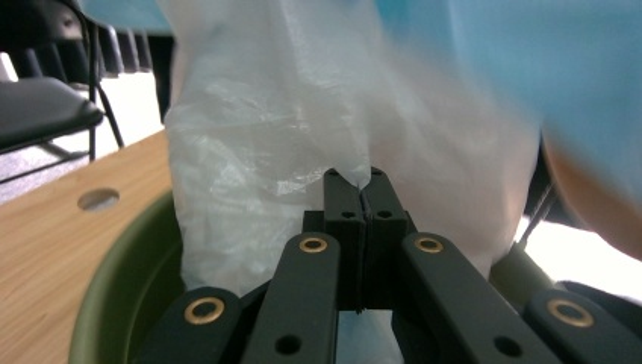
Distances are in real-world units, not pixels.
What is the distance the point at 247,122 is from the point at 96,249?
345mm

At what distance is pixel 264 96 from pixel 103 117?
108.1cm

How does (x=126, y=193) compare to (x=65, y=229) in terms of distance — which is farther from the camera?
(x=126, y=193)

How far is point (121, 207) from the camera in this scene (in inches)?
17.22

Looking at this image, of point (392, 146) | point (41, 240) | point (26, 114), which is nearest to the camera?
point (392, 146)

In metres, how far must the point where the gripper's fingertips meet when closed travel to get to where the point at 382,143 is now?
0.04

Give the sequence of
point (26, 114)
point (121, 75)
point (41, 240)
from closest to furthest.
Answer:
point (41, 240)
point (26, 114)
point (121, 75)

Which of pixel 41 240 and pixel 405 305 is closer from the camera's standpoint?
pixel 405 305

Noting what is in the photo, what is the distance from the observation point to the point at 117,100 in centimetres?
185.2

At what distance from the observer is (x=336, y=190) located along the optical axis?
3.83 inches

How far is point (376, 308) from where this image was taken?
84 mm

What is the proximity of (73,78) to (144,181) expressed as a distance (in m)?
1.83

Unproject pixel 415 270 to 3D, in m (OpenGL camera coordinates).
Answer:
(0.020, -0.018, -0.067)

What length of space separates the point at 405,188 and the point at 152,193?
42.7 cm

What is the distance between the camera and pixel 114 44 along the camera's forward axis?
1.98m

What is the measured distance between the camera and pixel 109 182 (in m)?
0.47

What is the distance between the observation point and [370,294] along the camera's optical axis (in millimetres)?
83

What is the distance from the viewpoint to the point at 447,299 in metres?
0.06

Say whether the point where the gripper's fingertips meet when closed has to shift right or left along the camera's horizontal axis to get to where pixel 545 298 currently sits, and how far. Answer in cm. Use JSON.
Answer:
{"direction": "right", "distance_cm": 3.0}

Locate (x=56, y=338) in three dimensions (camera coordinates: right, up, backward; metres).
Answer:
(-0.239, -0.143, -0.296)

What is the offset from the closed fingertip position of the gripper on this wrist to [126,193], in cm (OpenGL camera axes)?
(-28.3, -1.0, -34.8)

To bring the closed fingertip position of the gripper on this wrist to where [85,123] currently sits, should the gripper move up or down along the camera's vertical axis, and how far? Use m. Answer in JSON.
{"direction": "up", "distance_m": 0.176}

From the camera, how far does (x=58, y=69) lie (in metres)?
1.77

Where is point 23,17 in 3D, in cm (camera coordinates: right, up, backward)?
(-66.6, 36.9, -73.5)

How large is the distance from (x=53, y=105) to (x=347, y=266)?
46.89 inches

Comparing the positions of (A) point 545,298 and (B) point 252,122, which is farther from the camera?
(B) point 252,122

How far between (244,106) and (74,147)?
68.02 inches
